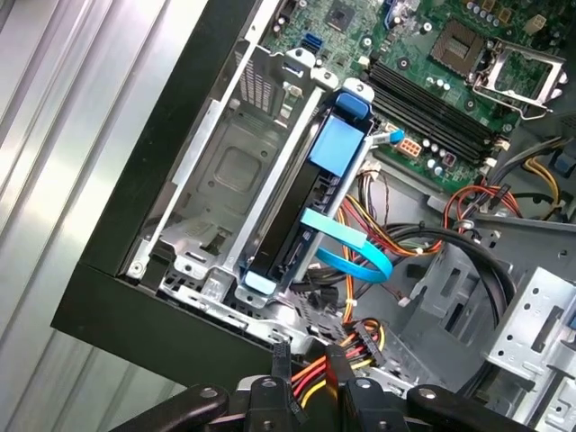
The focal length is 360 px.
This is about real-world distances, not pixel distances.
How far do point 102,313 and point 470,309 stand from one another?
324 mm

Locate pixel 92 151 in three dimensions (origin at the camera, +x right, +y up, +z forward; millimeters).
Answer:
(-182, 64, 328)

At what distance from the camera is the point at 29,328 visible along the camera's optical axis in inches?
13.35

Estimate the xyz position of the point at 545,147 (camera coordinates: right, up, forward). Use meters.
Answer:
(0.241, 0.069, 0.329)

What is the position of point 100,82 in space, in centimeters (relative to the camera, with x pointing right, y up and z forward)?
(-17.2, 12.7, 32.3)

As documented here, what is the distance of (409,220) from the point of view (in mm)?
355

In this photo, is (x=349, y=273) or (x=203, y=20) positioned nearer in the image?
(x=203, y=20)

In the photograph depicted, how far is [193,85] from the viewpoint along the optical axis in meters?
0.163

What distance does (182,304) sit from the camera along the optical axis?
7.04 inches

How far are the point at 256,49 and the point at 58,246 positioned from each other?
27.6cm

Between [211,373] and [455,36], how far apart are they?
350mm

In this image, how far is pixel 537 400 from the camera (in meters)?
0.208

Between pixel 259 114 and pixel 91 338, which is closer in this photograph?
pixel 91 338

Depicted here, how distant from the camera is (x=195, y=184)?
334 mm

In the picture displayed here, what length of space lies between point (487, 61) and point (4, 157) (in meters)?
0.456

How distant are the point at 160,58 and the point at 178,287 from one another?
0.792ft

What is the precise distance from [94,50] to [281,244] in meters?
0.271

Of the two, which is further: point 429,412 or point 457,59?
point 457,59

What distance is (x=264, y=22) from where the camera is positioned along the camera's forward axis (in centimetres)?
17.0

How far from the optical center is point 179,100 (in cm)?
16.3

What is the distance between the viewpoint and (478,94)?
0.335 meters

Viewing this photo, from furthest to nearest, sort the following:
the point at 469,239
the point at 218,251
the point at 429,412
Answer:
1. the point at 469,239
2. the point at 218,251
3. the point at 429,412

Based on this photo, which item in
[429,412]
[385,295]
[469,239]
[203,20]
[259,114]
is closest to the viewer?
[429,412]
